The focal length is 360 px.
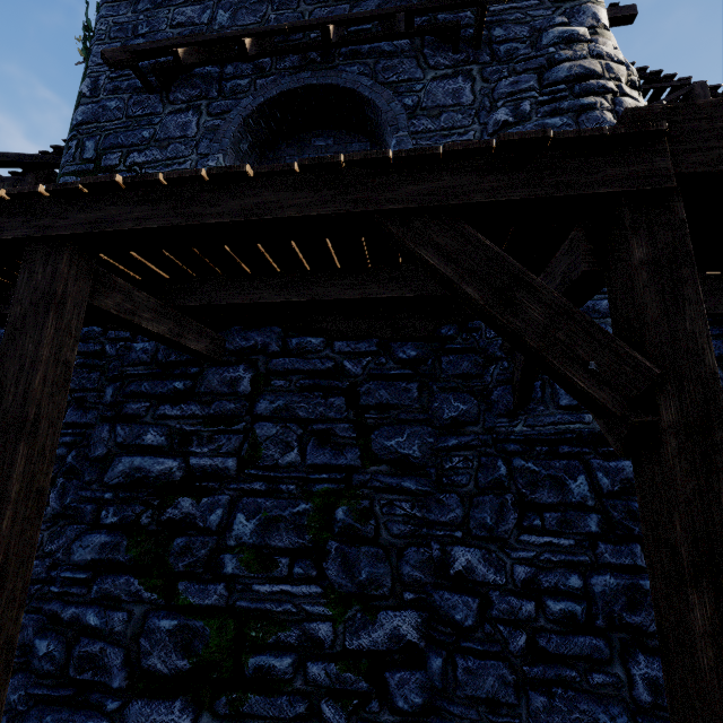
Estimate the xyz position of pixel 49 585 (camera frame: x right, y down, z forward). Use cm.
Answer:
(-354, 254, 409)

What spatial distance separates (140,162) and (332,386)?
560 cm

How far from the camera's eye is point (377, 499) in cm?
405

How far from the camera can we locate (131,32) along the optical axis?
727cm

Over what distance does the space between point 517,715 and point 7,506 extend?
13.8 feet

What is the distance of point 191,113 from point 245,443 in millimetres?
6105

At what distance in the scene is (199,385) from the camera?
4.74 metres

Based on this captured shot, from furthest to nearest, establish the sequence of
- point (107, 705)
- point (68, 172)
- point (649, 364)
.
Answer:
1. point (68, 172)
2. point (107, 705)
3. point (649, 364)

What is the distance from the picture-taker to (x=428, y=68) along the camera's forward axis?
598 centimetres

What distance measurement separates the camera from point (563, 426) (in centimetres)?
366

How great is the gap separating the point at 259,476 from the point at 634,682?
3938 millimetres

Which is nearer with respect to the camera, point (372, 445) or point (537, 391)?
point (537, 391)

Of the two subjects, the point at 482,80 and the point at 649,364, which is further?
the point at 482,80

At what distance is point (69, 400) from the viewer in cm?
507

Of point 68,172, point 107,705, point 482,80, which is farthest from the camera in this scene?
point 68,172

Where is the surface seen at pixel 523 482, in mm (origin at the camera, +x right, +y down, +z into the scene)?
(1713, 1283, 3820)

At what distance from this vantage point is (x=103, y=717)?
3447 mm

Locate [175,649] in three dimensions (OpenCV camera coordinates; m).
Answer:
(-1.84, 2.85, 3.59)

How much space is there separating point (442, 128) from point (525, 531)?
5766mm

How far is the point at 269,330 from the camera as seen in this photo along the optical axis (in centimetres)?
500

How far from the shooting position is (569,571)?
3.41 metres

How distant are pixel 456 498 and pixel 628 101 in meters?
6.05

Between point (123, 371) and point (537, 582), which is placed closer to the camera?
point (537, 582)
